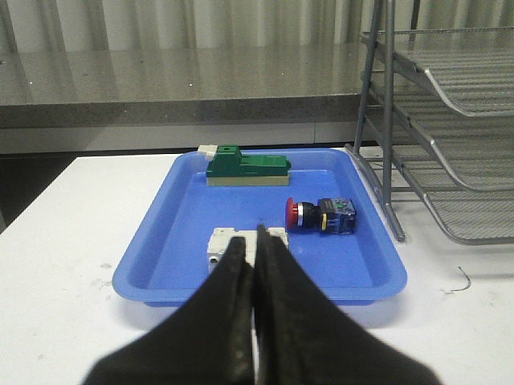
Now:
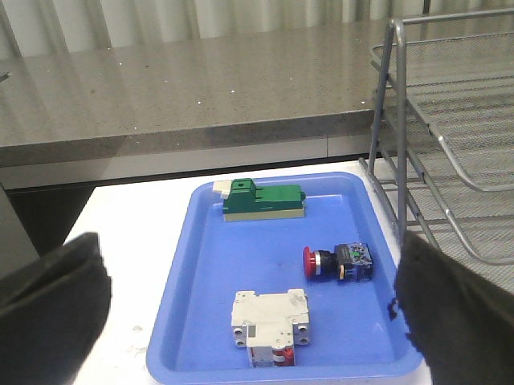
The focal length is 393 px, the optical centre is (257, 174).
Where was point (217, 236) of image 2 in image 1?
[198, 197]
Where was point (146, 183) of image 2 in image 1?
[130, 156]
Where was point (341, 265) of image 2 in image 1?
[324, 214]
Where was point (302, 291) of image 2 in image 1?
[283, 229]
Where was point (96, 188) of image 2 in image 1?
[78, 158]
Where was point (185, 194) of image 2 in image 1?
[168, 165]
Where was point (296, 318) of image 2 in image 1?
hidden
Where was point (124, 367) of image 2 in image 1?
[88, 296]
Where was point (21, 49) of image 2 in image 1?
[18, 44]
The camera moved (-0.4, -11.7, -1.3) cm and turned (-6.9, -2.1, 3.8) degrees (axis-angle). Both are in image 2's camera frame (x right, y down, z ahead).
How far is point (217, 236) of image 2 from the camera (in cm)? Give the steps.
In image 1: (198, 197)
Lens distortion: small
With the camera's turn undone = (198, 197) rotated by (6.9, 2.1, -3.8) degrees = (213, 153)
Disparity in y = 153 − 236 = -83 px
Pixels from centre = 153 − 174 = -21 px
Depth = (focal length × move down − pixels from centre × move ahead) ÷ disparity = (393 × (-11.7) − (-21) × (-1.3)) ÷ (-83) = (-4598.1 − 27.3) ÷ (-83) = -4625.4 ÷ (-83) = 55.7 cm
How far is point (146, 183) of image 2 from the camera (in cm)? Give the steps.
In image 1: (130, 156)
Lens distortion: small
With the camera's turn undone = (130, 156) rotated by (6.9, 2.1, -3.8) degrees = (142, 117)
Disparity in y = 117 − 183 = -66 px
Pixels from centre = 117 − 174 = -57 px
Depth = (focal length × move down − pixels from centre × move ahead) ÷ disparity = (393 × (-11.7) − (-57) × (-1.3)) ÷ (-66) = (-4598.1 − 74.1) ÷ (-66) = -4672.2 ÷ (-66) = 70.8 cm
